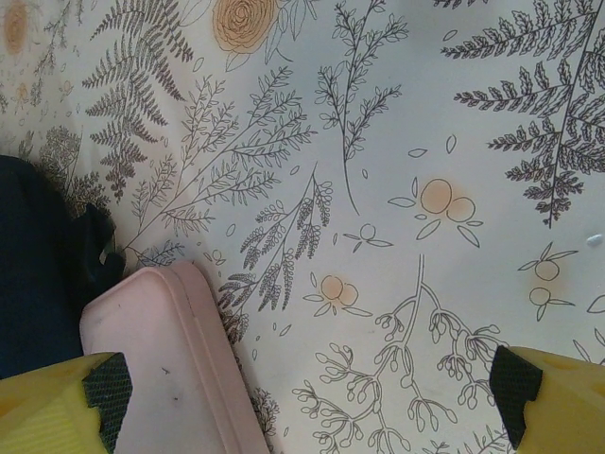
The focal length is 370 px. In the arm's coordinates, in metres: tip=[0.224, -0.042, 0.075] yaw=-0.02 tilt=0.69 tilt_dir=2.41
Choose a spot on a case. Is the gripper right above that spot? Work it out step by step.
Case: at (161, 369)
Where the gripper would land: (392, 313)
Offset right in the image ≈ -0.100 m
Offset up in the image ≈ -0.031 m
Image right, in the arm's axes = (cos(yaw), sin(yaw)) = (cos(-0.02), sin(-0.02)) = (1.000, -0.020)
Image up, in the arm's axes = (-sin(yaw), cos(yaw)) = (0.020, 1.000)
Move = offset right · image right + offset up · image up = -0.100 · (1.000, -0.020) + (-0.031) · (0.020, 1.000) = (-0.101, -0.029) m
New position = tip + move = (0.224, -0.042) + (-0.101, -0.029) = (0.123, -0.071) m
Distance to move = √((-0.101)² + (-0.029)²) = 0.105 m
Lined up (within 0.02 m)? 0.105 ≥ 0.02, so no
